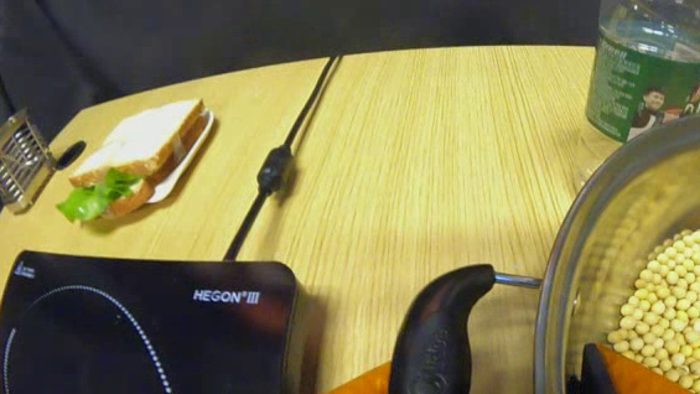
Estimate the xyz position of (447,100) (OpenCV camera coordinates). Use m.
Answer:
(0.077, -0.090, 0.306)

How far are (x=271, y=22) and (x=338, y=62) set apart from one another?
0.329 feet

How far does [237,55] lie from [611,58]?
1.397 feet

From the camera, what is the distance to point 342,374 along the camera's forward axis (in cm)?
16.6

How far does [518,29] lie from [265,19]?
0.28 metres

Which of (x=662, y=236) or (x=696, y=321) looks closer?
(x=696, y=321)

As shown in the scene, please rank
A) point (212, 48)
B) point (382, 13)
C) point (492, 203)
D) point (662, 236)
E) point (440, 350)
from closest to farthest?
point (440, 350), point (662, 236), point (492, 203), point (382, 13), point (212, 48)

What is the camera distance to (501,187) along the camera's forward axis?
0.732 ft

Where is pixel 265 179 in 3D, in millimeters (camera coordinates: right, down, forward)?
(-55, -12, 250)

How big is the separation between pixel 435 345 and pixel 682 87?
16.6 centimetres

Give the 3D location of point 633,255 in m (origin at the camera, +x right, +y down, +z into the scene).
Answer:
(0.128, 0.033, 0.144)

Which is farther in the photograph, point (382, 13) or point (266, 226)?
point (382, 13)

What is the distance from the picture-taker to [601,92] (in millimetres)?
159

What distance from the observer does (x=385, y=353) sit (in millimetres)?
169

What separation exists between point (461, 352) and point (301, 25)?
1.347ft

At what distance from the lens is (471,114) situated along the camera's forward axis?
28.5 centimetres

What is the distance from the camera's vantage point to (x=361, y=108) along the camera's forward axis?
326 mm

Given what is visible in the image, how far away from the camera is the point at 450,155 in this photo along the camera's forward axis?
0.841 feet

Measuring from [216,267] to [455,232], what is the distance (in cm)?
12.9

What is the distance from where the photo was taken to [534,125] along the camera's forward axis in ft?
0.85

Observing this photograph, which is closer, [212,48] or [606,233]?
[606,233]

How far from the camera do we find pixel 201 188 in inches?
11.56

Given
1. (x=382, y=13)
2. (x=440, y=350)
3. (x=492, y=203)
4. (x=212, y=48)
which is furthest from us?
(x=212, y=48)
